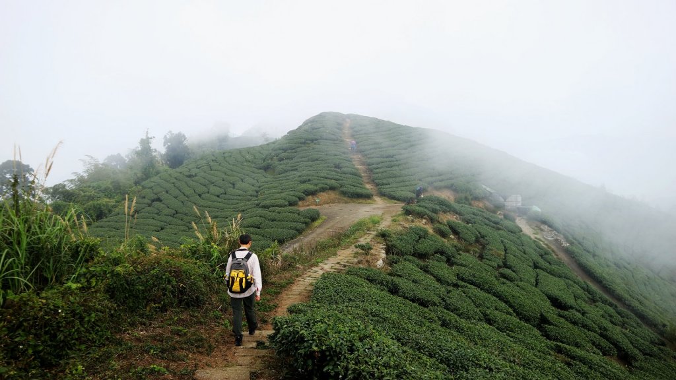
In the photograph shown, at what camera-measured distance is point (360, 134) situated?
42.8m

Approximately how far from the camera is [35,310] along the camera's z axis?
3.47m

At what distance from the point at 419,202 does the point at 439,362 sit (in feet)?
46.2

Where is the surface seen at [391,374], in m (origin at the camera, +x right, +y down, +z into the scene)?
(0.61, 2.08, 3.59)

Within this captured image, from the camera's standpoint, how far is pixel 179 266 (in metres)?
5.83

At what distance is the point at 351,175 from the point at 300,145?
413 inches

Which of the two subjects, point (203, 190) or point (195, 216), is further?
point (203, 190)

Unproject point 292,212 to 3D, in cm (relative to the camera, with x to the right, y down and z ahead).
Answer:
(-257, 126, 1805)

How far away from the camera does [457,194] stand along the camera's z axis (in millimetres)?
25172

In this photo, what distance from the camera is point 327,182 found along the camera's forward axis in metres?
23.0

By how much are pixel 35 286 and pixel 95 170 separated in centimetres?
3767

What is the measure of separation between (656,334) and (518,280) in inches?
254

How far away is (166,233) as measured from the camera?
17.6m

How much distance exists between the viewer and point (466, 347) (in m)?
6.20

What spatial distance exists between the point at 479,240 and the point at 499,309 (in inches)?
251

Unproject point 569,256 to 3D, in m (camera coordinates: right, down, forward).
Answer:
(13.93, 4.03, 19.14)

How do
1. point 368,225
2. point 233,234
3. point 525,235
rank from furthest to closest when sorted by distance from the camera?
point 525,235
point 368,225
point 233,234

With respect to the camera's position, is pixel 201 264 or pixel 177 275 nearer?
pixel 177 275

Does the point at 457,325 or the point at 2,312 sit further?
the point at 457,325

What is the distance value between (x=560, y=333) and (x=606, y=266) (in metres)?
13.6

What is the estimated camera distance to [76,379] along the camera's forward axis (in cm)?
327

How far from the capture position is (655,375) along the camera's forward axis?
9992mm

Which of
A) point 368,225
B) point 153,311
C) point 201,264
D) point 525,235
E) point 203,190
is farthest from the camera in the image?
point 203,190
